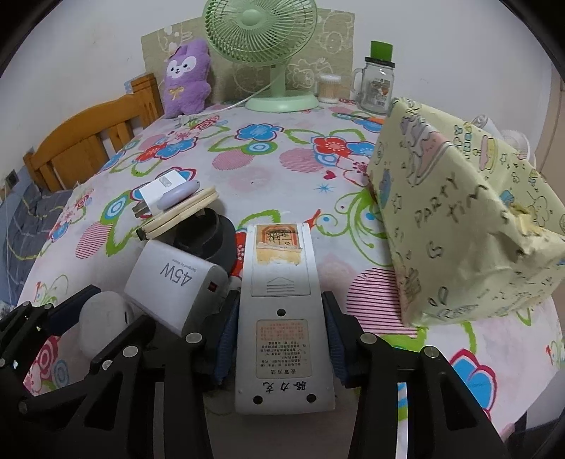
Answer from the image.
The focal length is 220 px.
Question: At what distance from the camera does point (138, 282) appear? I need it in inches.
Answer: 4.4 inches

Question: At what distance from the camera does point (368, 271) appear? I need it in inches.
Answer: 5.8 inches

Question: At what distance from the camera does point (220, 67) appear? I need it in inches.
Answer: 17.2 inches

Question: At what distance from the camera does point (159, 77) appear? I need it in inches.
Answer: 16.7 inches

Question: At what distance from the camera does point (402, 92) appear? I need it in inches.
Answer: 18.2 inches

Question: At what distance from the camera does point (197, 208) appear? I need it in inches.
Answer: 5.5 inches

